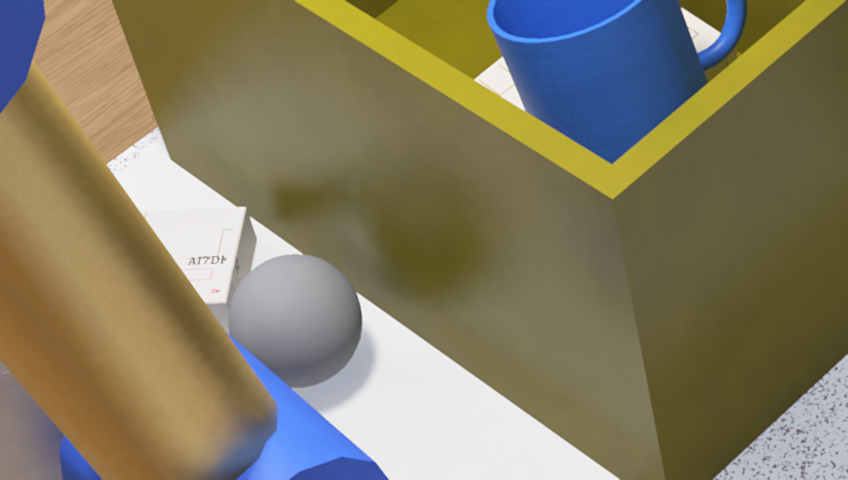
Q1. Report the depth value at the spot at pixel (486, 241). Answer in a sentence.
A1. The depth is 1.16 m.

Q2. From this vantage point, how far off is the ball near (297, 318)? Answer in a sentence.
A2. It's about 1.24 m away.

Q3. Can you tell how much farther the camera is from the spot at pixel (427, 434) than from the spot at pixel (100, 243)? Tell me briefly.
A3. 0.30 m, approximately.

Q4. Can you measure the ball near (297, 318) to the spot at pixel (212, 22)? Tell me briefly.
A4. Around 0.15 m, point to point.

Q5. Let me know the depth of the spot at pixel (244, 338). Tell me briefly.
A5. 1.25 m, roughly.

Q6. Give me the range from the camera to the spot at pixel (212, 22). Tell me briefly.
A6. 1.24 m or so.

